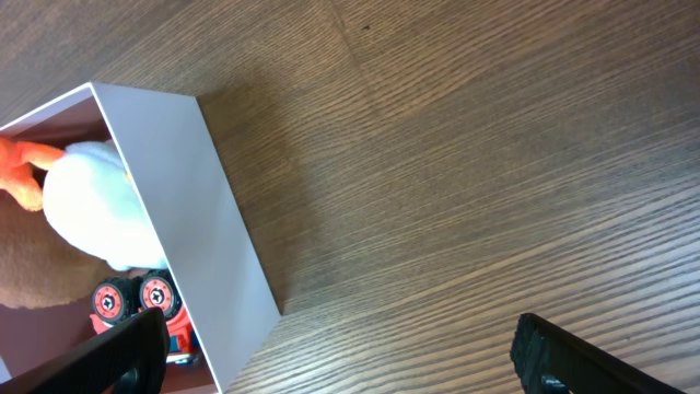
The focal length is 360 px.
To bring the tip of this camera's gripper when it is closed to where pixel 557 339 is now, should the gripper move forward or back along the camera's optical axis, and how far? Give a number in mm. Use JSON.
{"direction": "back", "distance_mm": 17}

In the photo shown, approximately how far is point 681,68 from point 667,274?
12.8 cm

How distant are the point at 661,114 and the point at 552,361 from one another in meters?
0.215

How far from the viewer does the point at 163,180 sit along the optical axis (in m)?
0.214

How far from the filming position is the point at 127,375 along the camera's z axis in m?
0.078

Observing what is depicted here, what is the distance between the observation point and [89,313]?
321 millimetres

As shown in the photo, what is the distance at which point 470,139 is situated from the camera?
239 mm

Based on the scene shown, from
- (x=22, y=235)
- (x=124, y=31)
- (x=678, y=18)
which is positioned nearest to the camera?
(x=678, y=18)

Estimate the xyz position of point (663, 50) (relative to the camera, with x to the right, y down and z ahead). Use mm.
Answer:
(187, -85, 208)

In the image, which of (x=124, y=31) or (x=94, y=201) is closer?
(x=94, y=201)

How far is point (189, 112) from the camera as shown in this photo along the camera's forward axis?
0.862 feet

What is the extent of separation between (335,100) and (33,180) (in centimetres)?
21.0

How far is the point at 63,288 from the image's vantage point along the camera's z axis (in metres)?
0.259

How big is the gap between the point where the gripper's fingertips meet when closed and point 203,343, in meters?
0.143

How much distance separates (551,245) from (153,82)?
32.2cm

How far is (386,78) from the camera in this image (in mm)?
244

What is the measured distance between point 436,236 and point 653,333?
0.155 meters

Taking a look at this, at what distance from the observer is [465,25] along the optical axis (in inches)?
8.97

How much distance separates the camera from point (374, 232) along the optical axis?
0.868 ft

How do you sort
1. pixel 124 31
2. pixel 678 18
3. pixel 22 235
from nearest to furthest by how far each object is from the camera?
pixel 678 18, pixel 22 235, pixel 124 31

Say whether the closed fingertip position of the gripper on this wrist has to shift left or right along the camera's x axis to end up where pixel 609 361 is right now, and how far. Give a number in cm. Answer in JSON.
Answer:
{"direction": "right", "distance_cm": 5.1}

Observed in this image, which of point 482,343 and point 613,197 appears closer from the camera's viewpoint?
point 613,197

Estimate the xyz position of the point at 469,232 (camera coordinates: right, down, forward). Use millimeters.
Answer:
(87, 26, 250)

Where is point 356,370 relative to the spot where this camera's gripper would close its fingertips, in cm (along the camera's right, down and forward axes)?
(0.8, 10.8, 19.3)

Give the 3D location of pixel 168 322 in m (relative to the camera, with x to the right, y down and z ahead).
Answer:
(-0.121, 0.086, 0.239)

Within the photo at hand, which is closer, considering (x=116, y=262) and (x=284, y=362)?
(x=116, y=262)

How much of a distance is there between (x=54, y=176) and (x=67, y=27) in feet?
0.489
